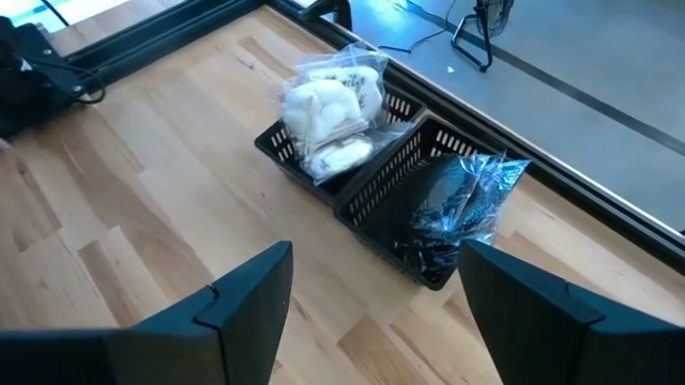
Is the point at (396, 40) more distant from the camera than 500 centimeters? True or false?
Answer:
false
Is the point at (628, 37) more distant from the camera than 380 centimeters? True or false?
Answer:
false
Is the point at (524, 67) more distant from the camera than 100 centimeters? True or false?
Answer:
true
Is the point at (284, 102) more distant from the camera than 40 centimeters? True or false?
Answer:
false
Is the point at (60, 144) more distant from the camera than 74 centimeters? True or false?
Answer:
false
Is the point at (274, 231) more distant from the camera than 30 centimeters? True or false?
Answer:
true
